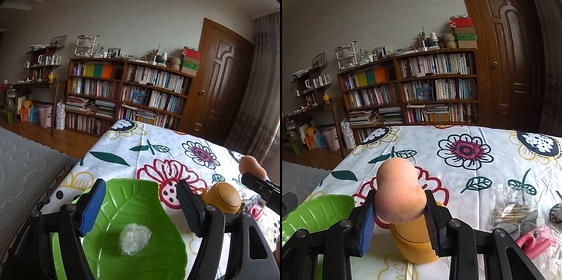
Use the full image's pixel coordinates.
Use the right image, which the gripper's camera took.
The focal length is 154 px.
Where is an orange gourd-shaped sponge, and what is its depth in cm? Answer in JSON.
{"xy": [399, 194], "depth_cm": 9.9}
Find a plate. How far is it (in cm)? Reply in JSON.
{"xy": [313, 218], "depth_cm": 25.4}
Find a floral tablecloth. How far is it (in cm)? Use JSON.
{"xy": [463, 153], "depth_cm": 36.7}
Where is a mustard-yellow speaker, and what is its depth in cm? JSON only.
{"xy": [415, 240], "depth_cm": 13.6}
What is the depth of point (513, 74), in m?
1.142
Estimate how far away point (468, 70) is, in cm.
121.2
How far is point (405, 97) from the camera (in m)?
1.584
